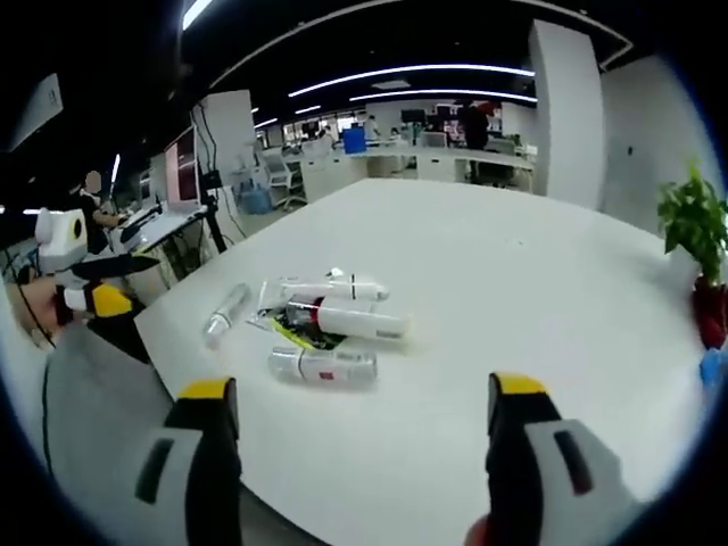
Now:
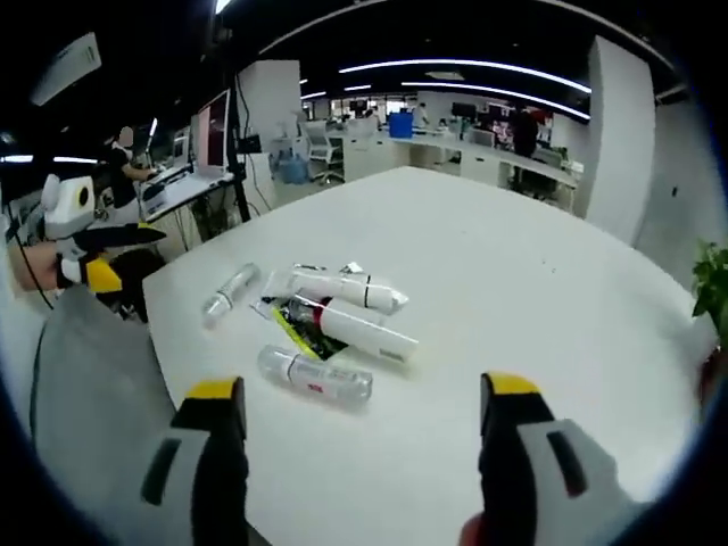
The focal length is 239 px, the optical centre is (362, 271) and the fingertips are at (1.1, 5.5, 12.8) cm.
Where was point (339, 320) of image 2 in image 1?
[335, 314]
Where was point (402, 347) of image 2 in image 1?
[397, 324]
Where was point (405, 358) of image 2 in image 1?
[401, 334]
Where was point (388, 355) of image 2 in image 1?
[385, 335]
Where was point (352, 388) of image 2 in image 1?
[359, 369]
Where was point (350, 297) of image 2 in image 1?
[340, 294]
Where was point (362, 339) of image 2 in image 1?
[359, 326]
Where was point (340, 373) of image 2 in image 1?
[346, 357]
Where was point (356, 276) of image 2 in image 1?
[341, 278]
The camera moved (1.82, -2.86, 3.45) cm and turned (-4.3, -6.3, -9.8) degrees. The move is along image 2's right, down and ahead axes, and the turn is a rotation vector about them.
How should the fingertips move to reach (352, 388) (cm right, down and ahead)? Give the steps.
Match in image 1: (359, 369)
Lens distortion: too large to triangulate
Depth by eye ≈ 20.7 cm
Right of the camera ≈ -1.0 cm
Down from the camera ≈ 11.1 cm
Offset = (right, down, depth) - fingertips = (-1.0, 11.1, 20.7) - (1.1, 5.5, 12.8) = (-2.1, 5.6, 7.9) cm
If I closed now, would that point be between the fingertips? no
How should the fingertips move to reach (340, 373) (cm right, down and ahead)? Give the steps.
Match in image 1: (346, 357)
Lens distortion: too large to triangulate
Depth by eye ≈ 21.5 cm
Right of the camera ≈ -2.1 cm
Down from the camera ≈ 9.9 cm
Offset = (right, down, depth) - fingertips = (-2.1, 9.9, 21.5) - (1.1, 5.5, 12.8) = (-3.2, 4.4, 8.7) cm
If I closed now, would that point be between the fingertips? no
